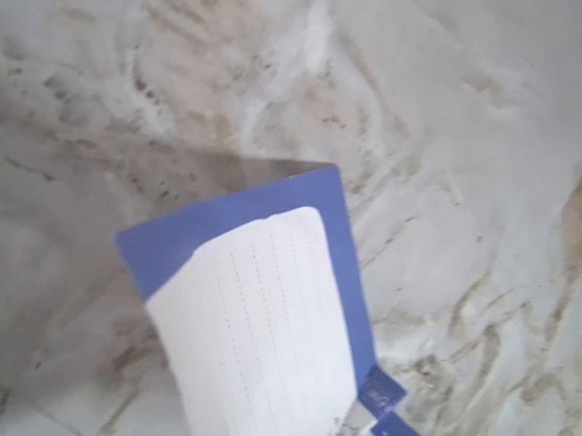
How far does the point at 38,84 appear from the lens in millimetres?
116

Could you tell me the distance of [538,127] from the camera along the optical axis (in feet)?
0.737

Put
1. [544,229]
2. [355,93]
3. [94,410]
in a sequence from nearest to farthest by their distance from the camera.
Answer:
[94,410], [355,93], [544,229]

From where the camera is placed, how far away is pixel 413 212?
18.4 cm

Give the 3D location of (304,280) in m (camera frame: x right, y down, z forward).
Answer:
(0.003, 0.019, 0.148)

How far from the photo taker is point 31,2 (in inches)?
4.57

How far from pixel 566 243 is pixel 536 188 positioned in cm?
3.3

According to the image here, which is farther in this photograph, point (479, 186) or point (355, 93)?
point (479, 186)

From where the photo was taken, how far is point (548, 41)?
0.752 ft

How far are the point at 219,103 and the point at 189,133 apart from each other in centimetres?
1.4

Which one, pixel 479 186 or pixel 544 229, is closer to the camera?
pixel 479 186

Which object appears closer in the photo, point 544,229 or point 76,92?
point 76,92

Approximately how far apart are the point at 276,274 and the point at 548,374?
0.159 meters

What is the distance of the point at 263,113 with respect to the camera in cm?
15.1

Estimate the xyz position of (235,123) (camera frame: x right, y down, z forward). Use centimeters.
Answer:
(-1.9, -2.8, 14.6)

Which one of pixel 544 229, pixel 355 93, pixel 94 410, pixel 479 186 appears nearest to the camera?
pixel 94 410

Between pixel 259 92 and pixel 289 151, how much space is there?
2.1 centimetres

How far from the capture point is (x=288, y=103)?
15.6 cm

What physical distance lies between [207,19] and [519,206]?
0.158 m

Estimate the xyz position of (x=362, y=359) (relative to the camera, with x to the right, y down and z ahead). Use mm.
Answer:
(25, 49, 167)

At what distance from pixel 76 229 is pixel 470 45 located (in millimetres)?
172

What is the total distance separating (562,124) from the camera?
0.765ft

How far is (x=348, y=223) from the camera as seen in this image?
0.165 m
